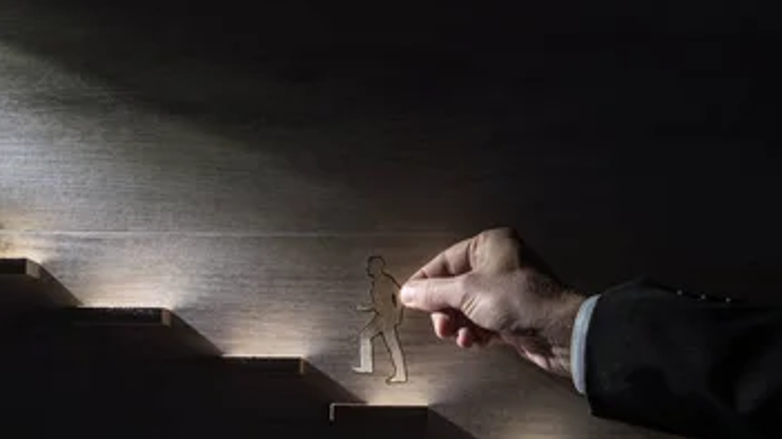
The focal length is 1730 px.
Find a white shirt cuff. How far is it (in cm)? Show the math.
Location: (580, 344)
Edges: (578, 391), (587, 299)
Span in pixels = √((587 - 578)² + (391 - 299)²) = 92 px
True span ≈ 5.8 cm
Distance from the camera = focal length · true span / span in pixels = 1730 · 5.8 / 92 = 109.1 cm
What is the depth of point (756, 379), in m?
1.015
